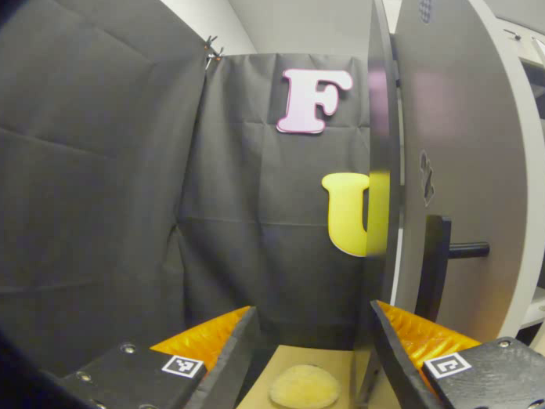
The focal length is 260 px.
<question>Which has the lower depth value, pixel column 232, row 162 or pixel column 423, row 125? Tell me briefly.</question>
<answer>Pixel column 423, row 125, it seems.</answer>
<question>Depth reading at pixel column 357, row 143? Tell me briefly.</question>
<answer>Maybe 81.3 cm.</answer>
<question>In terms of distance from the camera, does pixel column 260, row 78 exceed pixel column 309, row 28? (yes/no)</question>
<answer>no</answer>
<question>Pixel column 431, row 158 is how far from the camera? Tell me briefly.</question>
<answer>I'd say 20.6 cm.</answer>
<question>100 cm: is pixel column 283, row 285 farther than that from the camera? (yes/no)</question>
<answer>no</answer>
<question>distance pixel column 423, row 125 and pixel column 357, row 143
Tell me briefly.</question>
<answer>62.2 cm</answer>
